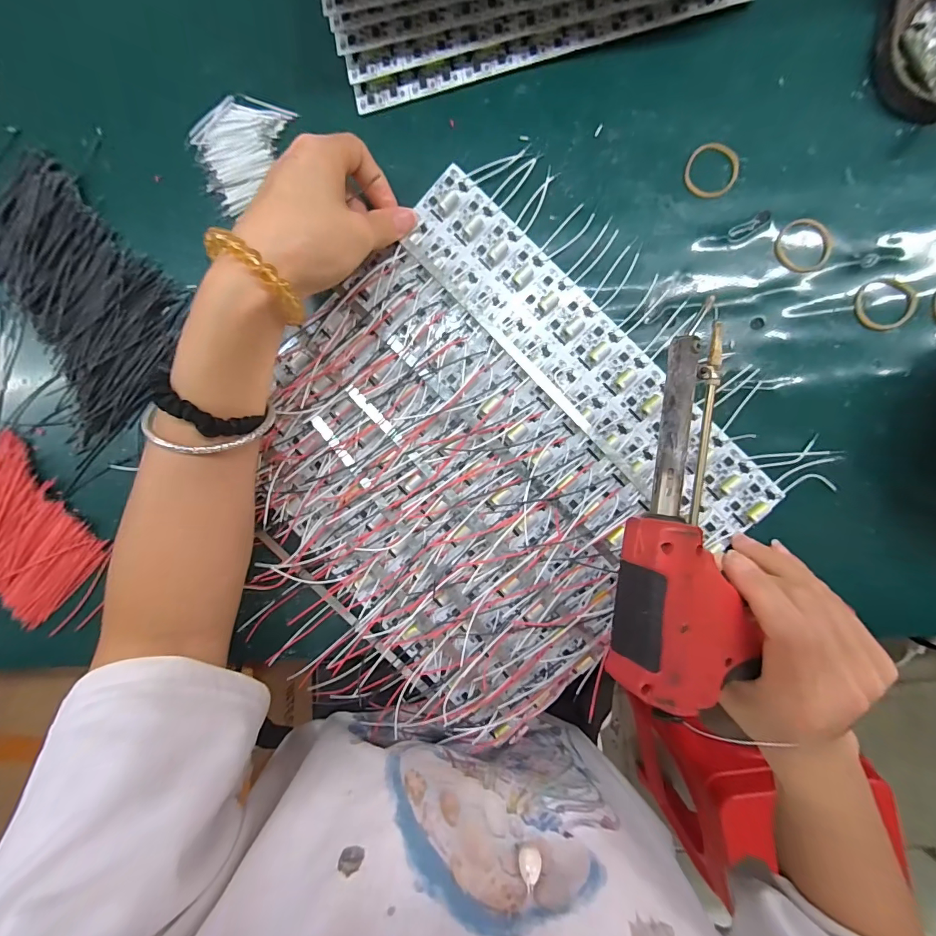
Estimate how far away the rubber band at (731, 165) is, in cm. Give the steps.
Endpoints: (682, 173), (740, 173)
Real size ≈ 3.5 cm
Apparent size = 740 − 682 = 58 px
Focal length ≈ 410 px
Distance from the camera = focal length × real size / apparent size = 410 × 3.5 / 58 = 24.7 cm
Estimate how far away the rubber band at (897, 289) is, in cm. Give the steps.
Endpoints: (852, 305), (918, 305)
Real size ≈ 3.9 cm
Apparent size = 918 − 852 = 66 px
Distance from the camera = focal length × real size / apparent size = 410 × 3.9 / 66 = 24.2 cm
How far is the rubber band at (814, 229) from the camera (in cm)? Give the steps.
Endpoints: (772, 246), (833, 246)
Real size ≈ 3.6 cm
Apparent size = 833 − 772 = 61 px
Distance from the camera = focal length × real size / apparent size = 410 × 3.6 / 61 = 24.2 cm
